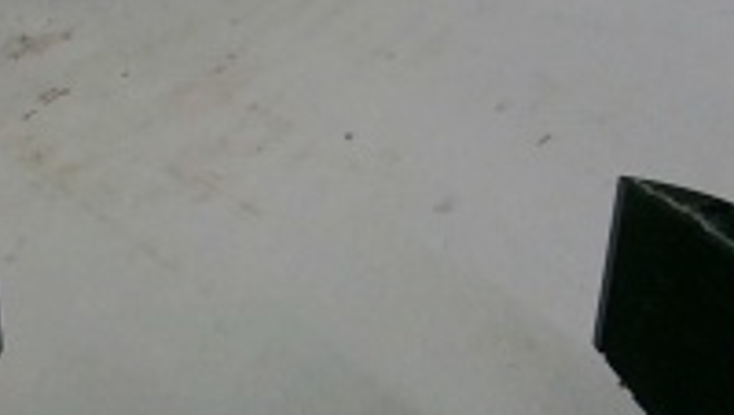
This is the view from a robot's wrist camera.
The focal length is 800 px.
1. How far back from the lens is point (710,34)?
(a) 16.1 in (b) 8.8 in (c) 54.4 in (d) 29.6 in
b
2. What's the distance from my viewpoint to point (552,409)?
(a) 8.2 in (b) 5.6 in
b
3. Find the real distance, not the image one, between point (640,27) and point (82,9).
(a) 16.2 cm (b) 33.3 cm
a
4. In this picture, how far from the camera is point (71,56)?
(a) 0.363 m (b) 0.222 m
b
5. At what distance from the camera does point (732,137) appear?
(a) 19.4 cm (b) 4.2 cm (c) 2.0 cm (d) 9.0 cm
a
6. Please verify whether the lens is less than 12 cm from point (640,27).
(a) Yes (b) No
b
